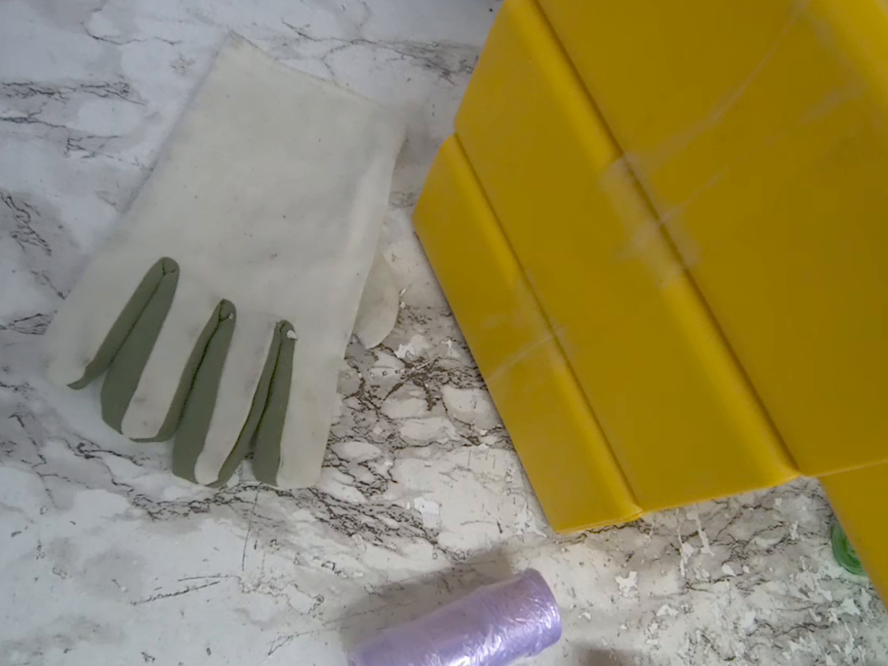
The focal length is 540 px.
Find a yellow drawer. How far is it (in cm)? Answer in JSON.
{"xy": [551, 424], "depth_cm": 26.9}
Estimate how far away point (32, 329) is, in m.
0.27
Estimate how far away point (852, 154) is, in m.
0.13
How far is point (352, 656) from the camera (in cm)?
25.9
